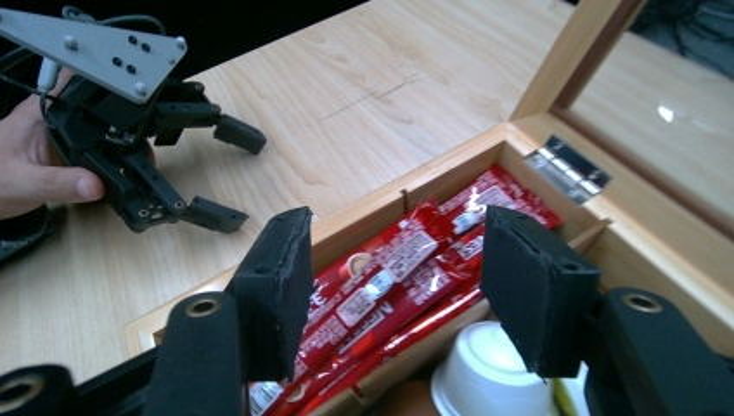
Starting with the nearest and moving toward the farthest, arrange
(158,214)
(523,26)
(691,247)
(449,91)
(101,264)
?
(691,247) < (158,214) < (101,264) < (449,91) < (523,26)

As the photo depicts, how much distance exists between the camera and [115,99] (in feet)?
0.712

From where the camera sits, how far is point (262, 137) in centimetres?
31.4

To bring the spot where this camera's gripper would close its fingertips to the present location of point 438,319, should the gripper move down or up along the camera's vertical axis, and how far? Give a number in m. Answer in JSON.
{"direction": "down", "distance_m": 0.040}

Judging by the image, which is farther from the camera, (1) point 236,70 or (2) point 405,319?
(1) point 236,70

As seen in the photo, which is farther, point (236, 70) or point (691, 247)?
point (236, 70)

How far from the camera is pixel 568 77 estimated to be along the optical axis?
19.0 centimetres

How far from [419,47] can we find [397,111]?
100 millimetres

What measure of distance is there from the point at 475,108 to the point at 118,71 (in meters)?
0.264

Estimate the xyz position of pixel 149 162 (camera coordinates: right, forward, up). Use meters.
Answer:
(-0.143, 0.248, 0.031)

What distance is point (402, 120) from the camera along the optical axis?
33.2cm

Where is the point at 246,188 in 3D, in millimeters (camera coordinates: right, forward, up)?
(-98, 309, 17)

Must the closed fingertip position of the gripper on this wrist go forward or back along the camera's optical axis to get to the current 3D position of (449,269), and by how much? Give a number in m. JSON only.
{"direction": "forward", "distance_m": 0.059}

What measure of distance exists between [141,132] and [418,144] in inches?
8.02

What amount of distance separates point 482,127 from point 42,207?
13.95 inches

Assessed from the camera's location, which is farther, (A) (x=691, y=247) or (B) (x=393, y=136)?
(B) (x=393, y=136)

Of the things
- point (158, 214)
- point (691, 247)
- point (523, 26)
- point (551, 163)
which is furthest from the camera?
point (523, 26)

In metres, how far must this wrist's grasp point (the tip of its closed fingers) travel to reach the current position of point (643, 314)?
0.063

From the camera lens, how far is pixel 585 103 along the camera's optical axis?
32.0cm

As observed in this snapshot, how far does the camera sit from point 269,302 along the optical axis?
69mm

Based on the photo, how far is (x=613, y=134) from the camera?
0.299 m

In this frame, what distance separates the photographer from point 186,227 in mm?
293

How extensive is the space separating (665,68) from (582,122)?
0.225 metres

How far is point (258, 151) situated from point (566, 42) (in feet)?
0.785

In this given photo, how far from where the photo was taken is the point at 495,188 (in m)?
0.217

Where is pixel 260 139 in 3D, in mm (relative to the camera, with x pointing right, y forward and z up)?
(-88, 313, 58)

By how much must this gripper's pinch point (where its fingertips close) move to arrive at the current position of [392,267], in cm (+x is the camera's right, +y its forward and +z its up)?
(0.3, 6.4, -1.9)
